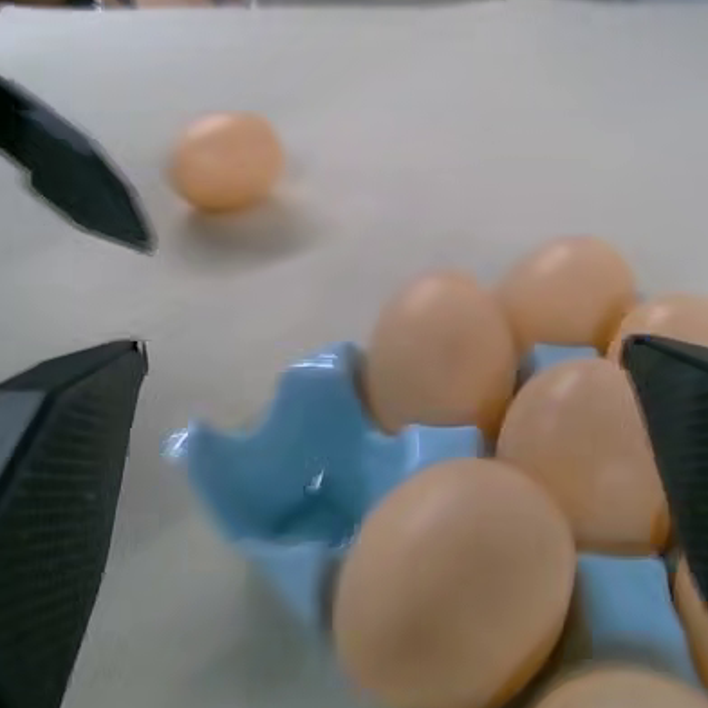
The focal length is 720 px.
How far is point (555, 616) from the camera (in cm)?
13.4
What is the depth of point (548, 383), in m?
0.17
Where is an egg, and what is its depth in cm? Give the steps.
Location: (457, 589)
Edges: (376, 698), (536, 482)
Apparent size = √((536 - 376)² + (698 - 482)²) = 269 px
Actual size ≈ 5.2 cm
Distance from the camera = focal length · actual size / apparent size = 720 · 5.2 / 269 = 13.9 cm
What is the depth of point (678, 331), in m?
0.19
